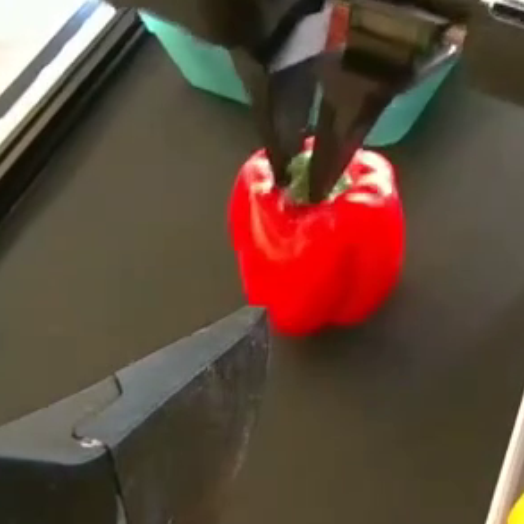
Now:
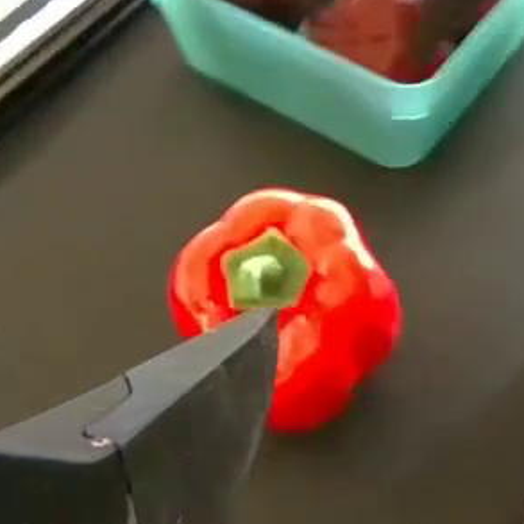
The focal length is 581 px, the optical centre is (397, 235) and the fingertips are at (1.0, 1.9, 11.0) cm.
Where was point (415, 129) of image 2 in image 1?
[396, 113]
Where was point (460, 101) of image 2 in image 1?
[433, 81]
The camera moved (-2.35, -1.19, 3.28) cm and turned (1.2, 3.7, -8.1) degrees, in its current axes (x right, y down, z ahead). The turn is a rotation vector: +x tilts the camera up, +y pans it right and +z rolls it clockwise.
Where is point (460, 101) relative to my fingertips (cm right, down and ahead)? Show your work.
In image 1: (433, 81)
Lens distortion: small
Corrected for the turn = (433, 81) rotated by (-1.2, -3.7, 8.1) degrees = (416, 98)
Shift in x = 416 − 460 = -44 px
Pixels from centre = 416 − 397 = 19 px
Depth = (focal length × move right − pixels from centre × move ahead) / shift = (581 × (-2.35) − 19 × 3.28) / (-44) = (-1365.35 − 62.32) / (-44) = -1427.67 / (-44) = 32.4 cm
Right of the camera = (x − centre x) × depth / focal length = (460 − 397) × 32.4 / 581 = 3.5 cm
Down from the camera = (y − centre y) × depth / focal length = (101 − 235) × 32.4 / 581 = -7.5 cm
Offset = (right, down, depth) − fingertips = (3.5, -7.5, 32.4) − (1.0, 1.9, 11.0) = (2.5, -9.4, 21.4) cm
Between the fingers? no
